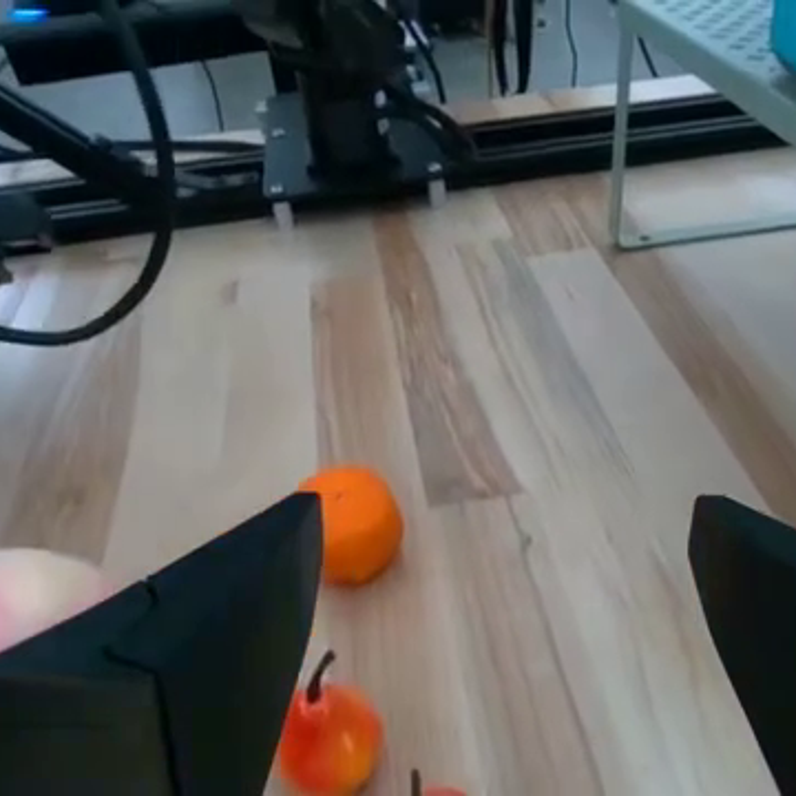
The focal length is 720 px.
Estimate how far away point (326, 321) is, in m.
0.403
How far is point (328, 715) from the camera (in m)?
0.189
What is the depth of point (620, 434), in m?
0.320
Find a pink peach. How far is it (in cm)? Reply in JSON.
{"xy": [1, 595], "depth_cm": 18.8}
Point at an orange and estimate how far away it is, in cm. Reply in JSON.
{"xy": [363, 529], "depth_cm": 25.6}
